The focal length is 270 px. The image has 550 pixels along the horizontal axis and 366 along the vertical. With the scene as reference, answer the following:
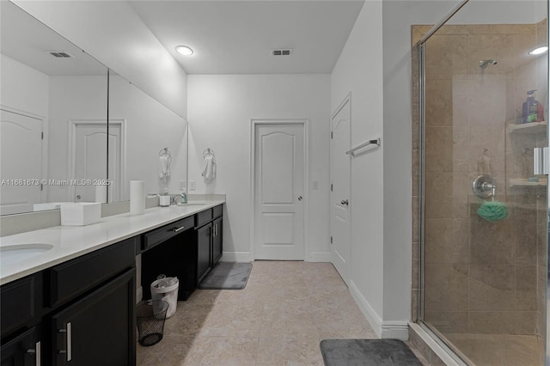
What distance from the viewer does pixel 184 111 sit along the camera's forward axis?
3.57m

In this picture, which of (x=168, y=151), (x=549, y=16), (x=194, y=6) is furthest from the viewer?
(x=168, y=151)

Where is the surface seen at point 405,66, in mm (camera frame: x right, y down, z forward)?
(894, -800, 1844)

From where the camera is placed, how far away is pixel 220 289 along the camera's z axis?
2.65 metres

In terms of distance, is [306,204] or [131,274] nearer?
[131,274]

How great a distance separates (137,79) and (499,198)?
114 inches

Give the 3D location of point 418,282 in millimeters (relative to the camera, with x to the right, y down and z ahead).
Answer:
(972, 674, 1823)

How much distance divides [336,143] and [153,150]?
2.09m

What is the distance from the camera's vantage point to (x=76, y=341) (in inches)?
38.8

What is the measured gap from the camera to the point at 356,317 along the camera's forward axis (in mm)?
2133

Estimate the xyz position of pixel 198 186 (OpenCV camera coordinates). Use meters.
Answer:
(-1.04, 0.04, 3.68)

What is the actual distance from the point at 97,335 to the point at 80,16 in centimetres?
193

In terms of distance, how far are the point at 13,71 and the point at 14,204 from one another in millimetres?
645

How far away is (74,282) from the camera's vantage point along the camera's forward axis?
973 millimetres

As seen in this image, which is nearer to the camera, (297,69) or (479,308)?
(479,308)

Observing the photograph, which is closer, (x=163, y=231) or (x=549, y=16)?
(x=549, y=16)

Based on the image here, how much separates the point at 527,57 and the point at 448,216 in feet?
3.18

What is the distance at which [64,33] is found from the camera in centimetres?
166

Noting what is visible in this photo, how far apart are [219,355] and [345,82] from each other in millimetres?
2693

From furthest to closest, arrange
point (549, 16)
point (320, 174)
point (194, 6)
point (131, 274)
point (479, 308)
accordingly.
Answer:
point (320, 174)
point (194, 6)
point (479, 308)
point (131, 274)
point (549, 16)

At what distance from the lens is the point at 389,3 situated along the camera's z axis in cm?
183

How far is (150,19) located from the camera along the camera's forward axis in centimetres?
247

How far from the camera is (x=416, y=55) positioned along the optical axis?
1846 millimetres
